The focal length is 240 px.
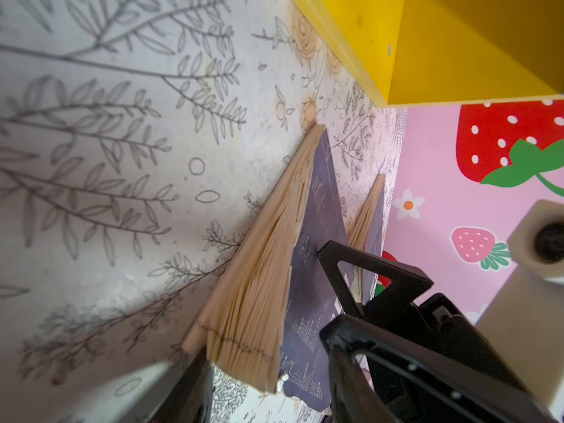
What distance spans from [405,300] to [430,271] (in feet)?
1.373

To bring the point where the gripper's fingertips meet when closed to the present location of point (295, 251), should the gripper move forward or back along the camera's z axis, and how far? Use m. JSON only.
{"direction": "forward", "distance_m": 0.038}

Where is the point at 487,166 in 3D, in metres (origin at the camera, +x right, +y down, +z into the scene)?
(0.378, -0.077, 0.455)

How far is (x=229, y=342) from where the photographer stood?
0.086m

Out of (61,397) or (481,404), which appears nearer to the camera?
(61,397)

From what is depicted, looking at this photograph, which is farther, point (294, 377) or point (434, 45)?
point (434, 45)

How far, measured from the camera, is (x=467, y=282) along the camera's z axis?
0.479 m

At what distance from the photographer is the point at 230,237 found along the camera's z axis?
100 mm

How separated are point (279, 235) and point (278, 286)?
0.85 inches

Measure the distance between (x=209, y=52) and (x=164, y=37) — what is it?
1.6cm

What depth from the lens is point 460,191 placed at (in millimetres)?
478

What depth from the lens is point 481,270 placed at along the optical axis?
0.467 m

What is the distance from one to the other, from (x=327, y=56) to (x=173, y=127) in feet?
0.385

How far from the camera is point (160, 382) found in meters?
0.081

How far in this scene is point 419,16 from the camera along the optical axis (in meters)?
0.231

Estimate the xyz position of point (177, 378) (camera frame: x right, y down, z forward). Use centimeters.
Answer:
(-4.1, 6.0, 8.7)

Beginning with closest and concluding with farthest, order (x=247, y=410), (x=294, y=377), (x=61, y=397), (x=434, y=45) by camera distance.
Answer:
(x=61, y=397), (x=247, y=410), (x=294, y=377), (x=434, y=45)

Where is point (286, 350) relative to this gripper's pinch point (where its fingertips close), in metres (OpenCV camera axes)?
(0.007, 0.025, 0.049)

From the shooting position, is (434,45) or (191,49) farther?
(434,45)

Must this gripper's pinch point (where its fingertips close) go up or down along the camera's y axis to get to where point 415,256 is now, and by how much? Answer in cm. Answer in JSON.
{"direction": "down", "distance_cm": 3.8}

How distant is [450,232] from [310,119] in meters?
0.483

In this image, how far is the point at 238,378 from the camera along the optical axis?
0.080 meters

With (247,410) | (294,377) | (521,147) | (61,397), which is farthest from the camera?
(521,147)

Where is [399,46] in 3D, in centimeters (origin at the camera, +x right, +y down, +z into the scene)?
(11.3, -15.0, 24.1)

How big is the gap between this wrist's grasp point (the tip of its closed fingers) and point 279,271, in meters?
0.032

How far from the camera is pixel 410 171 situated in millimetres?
522

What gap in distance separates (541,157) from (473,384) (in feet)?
1.682
